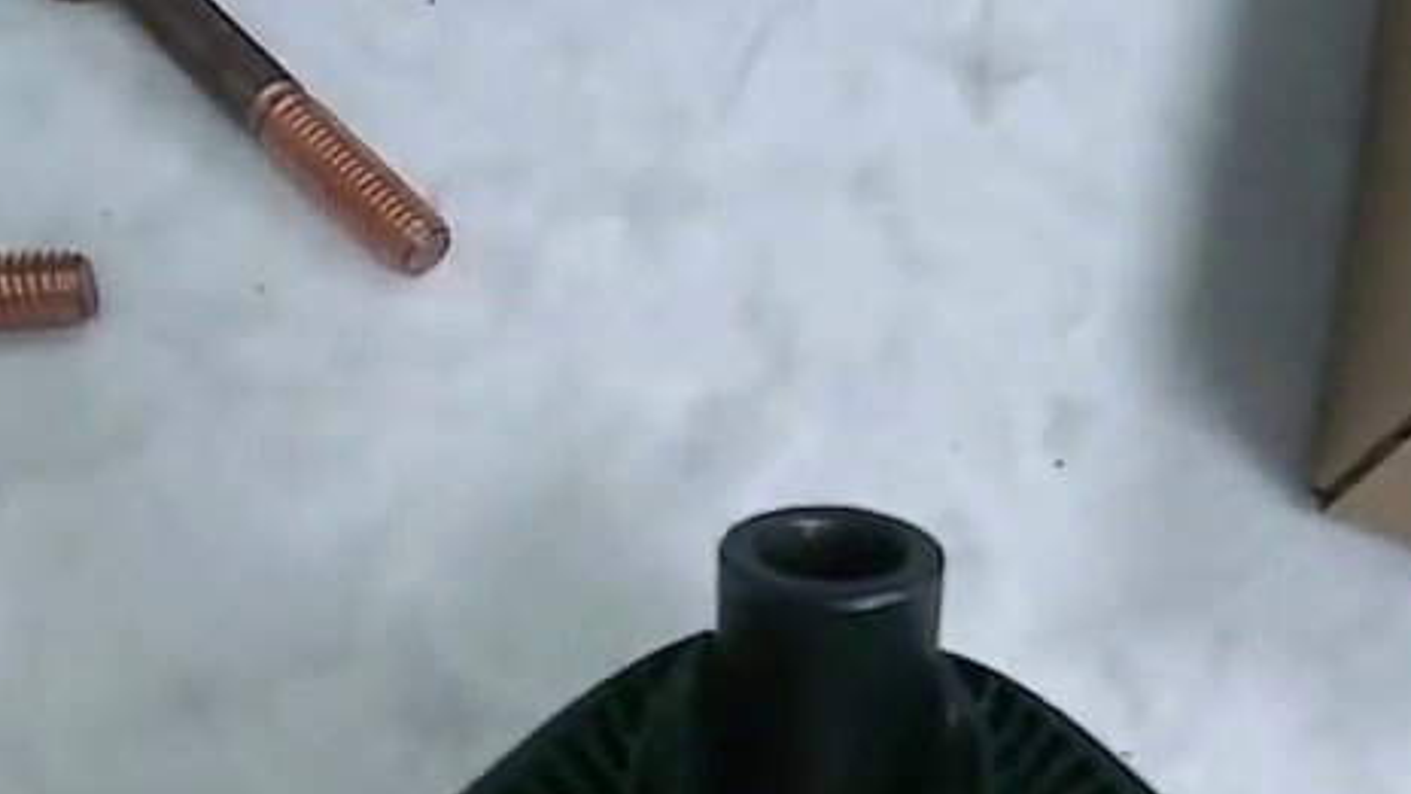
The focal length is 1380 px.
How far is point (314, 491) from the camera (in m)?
0.172
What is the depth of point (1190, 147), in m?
0.201
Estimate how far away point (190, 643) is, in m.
0.163
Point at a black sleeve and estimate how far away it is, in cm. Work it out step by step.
Position in the image: (828, 740)
Endpoints: (703, 734), (974, 734)
Apparent size = 974 − 703 = 271 px
Real size ≈ 2.3 cm
Distance = focal length × real size ÷ apparent size = 1380 × 2.3 ÷ 271 = 11.7 cm
